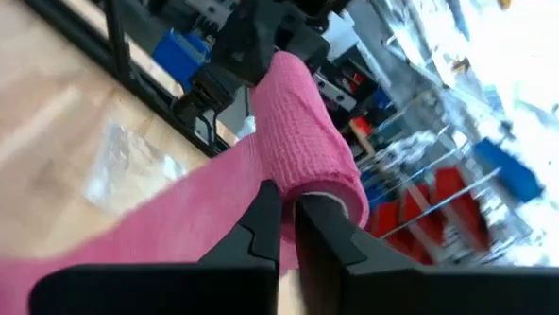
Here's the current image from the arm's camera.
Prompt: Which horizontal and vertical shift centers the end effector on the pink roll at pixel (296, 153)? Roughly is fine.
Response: 0 centimeters to the right, then 2 centimeters up

